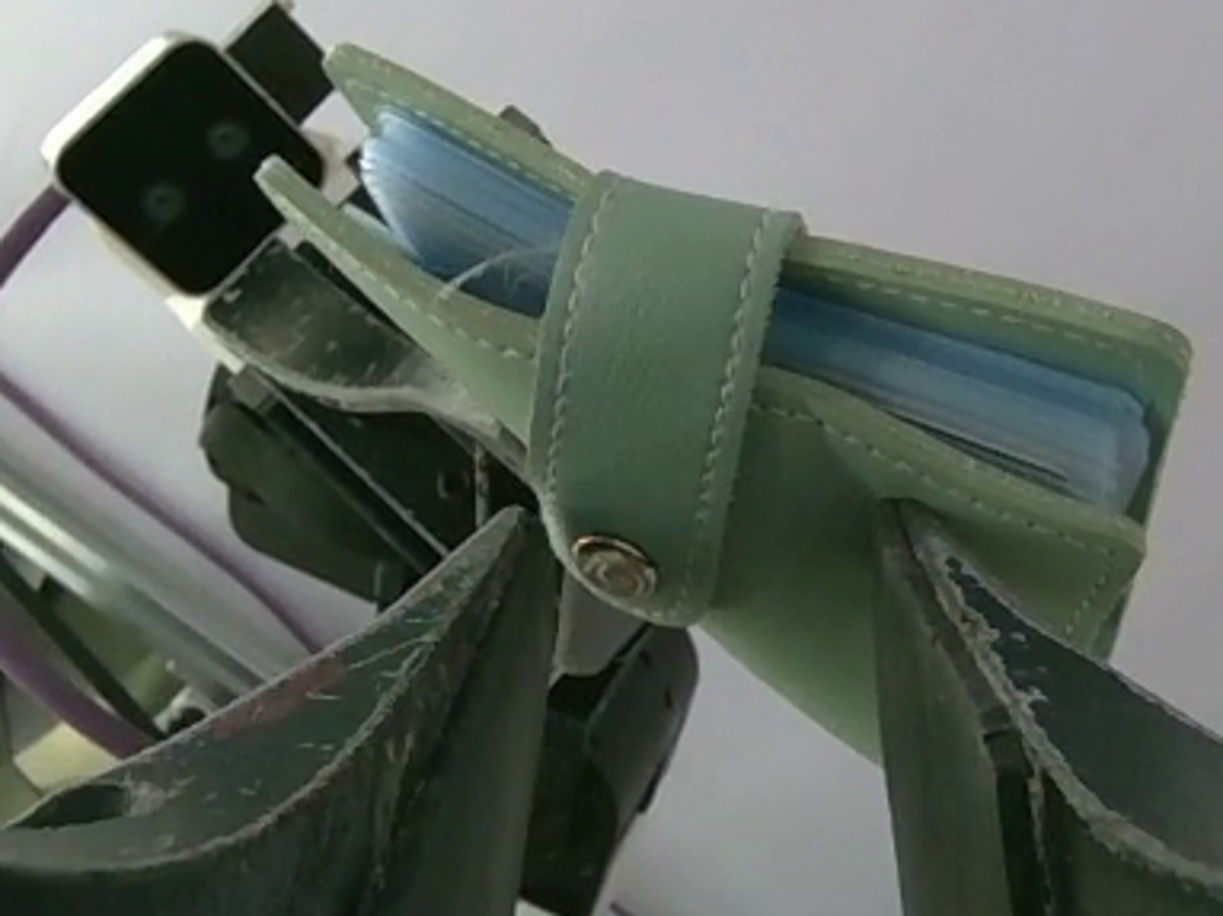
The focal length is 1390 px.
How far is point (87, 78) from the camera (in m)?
0.733
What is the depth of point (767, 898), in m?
0.747
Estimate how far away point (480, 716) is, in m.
0.103
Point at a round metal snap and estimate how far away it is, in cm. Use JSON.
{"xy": [611, 560], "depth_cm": 14.2}
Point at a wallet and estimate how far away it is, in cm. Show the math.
Position in the image: (713, 470)
Opposite edges: (616, 604), (752, 205)
Apparent size = √((752 − 616)² + (604 − 205)²) = 422 px
Physical size ≈ 4.4 cm
Distance from the camera = focal length × physical size / apparent size = 1390 × 4.4 / 422 = 14.5 cm
